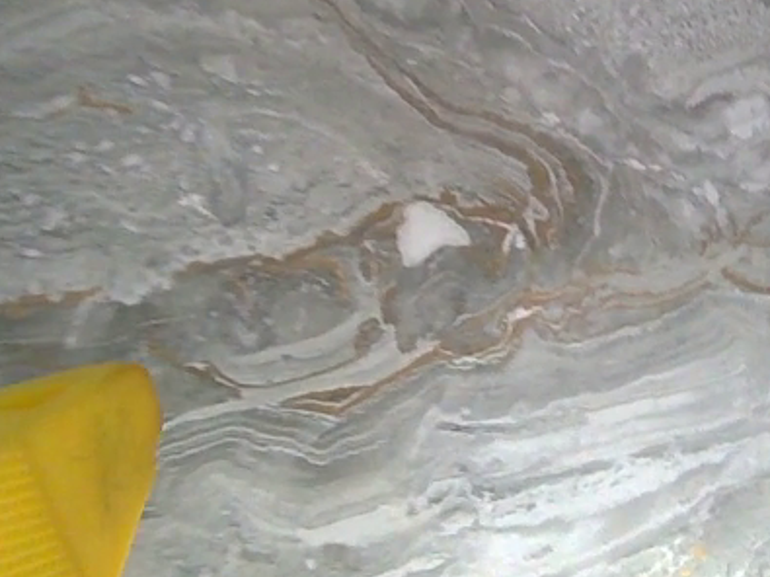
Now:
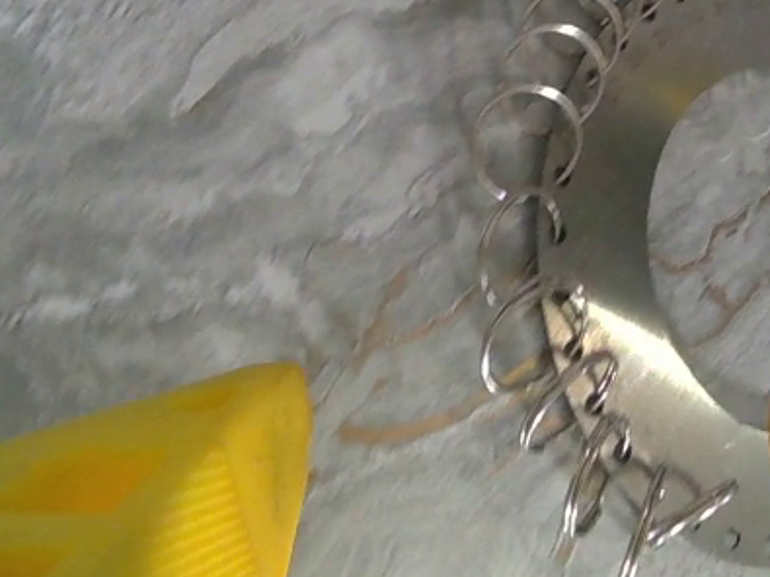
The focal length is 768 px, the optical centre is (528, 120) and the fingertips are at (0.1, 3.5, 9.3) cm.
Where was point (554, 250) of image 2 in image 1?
out of view
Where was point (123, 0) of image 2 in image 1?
[677, 53]
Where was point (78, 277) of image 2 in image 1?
[642, 155]
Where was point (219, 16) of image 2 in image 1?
[710, 72]
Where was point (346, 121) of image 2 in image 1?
[750, 136]
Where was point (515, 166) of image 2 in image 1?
out of view
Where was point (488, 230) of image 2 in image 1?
out of view
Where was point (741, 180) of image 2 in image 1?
out of view
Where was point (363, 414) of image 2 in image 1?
[733, 268]
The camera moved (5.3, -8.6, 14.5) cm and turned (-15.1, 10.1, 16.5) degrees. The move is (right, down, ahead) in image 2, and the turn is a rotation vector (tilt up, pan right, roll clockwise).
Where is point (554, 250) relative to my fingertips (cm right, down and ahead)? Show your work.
Match in image 1: out of view, so can't triangulate
Depth ≈ 15.1 cm
Right of the camera = (x - centre x) × depth / focal length = (554 - 528) × 15.1 / 768 = 0.5 cm
Down from the camera = (y - centre y) × depth / focal length = (250 - 120) × 15.1 / 768 = 2.6 cm
Offset = (right, down, depth) - fingertips = (0.5, 2.6, 15.1) - (0.1, 3.5, 9.3) = (0.4, -0.9, 5.8) cm
Would the fingertips close on that exact spot? no
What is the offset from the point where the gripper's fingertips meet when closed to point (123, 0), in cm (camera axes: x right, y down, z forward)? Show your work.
Match in image 1: (677, 53)
Lens distortion: small
Corrected for the turn = (677, 53) rotated by (15.1, -10.1, -16.5) degrees = (490, -178)
Parallax in x = 490 - 123 = 367 px
Pixels from centre = 490 - 528 = -38 px
Depth = (focal length × move right - pixels from centre × move ahead) / parallax = (768 × 5.3 - (-38) × 14.5) / 367 = (4070.4 - (-551)) / 367 = 4621.4 / 367 = 12.6 cm
Right of the camera = (x - centre x) × depth / focal length = (123 - 528) × 12.6 / 768 = -6.6 cm
Down from the camera = (y - centre y) × depth / focal length = (0 - 120) × 12.6 / 768 = -2.0 cm
Offset = (right, down, depth) - fingertips = (-6.6, -2.0, 12.6) - (0.1, 3.5, 9.3) = (-6.7, -5.5, 3.3) cm
Would the fingertips close on that exact spot? no
